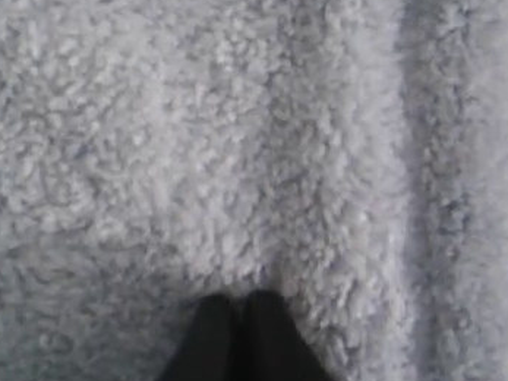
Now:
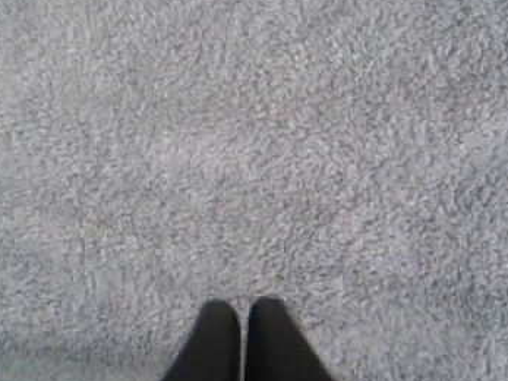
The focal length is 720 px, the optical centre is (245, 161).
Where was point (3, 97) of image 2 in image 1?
out of view
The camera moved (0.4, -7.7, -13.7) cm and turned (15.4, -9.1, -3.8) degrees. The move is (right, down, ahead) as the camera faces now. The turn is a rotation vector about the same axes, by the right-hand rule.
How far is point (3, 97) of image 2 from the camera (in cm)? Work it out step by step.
Same point in image 1: out of view, so can't triangulate
Depth by eye ≈ 29.0 cm
